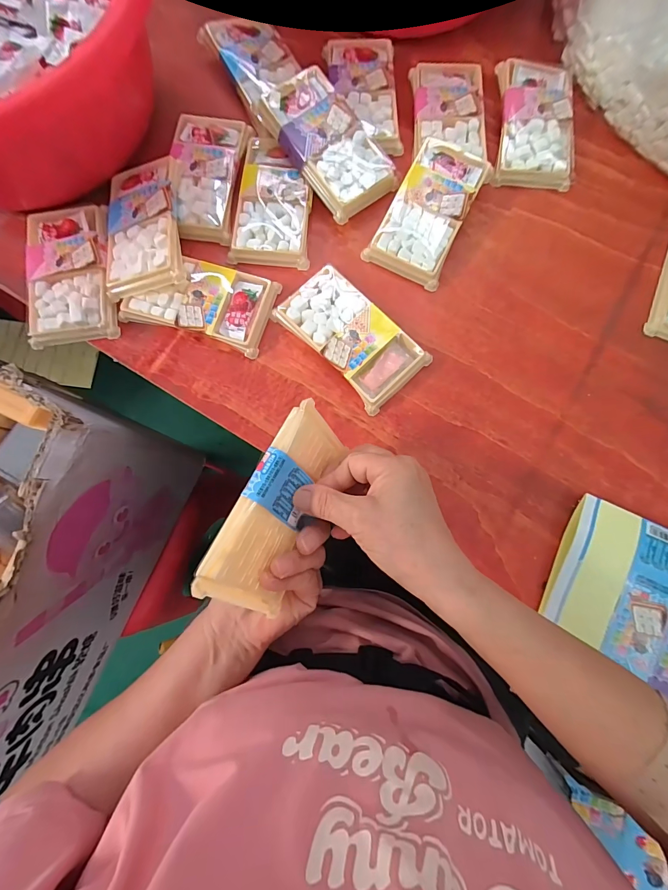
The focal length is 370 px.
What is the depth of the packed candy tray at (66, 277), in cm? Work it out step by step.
Edge pixels: (72, 208), (72, 343)
Actual size ≈ 12.9 cm
Apparent size = 343 − 208 = 135 px
Distance = focal length × actual size / apparent size = 370 × 12.9 / 135 = 35.4 cm
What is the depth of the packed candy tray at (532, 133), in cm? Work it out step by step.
Edge pixels: (535, 62), (531, 188)
Actual size ≈ 13.0 cm
Apparent size = √((535 − 531)² + (188 − 62)²) = 126 px
Distance = focal length × actual size / apparent size = 370 × 13.0 / 126 = 38.2 cm
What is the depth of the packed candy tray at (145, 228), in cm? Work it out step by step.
Edge pixels: (136, 166), (148, 293)
Actual size ≈ 11.9 cm
Apparent size = √((148 − 136)² + (293 − 166)²) = 128 px
Distance = focal length × actual size / apparent size = 370 × 11.9 / 128 = 34.4 cm
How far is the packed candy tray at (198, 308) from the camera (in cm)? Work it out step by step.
Edge pixels: (122, 300), (260, 340)
Actual size ≈ 13.5 cm
Apparent size = √((260 − 122)² + (340 − 300)²) = 144 px
Distance = focal length × actual size / apparent size = 370 × 13.5 / 144 = 34.7 cm
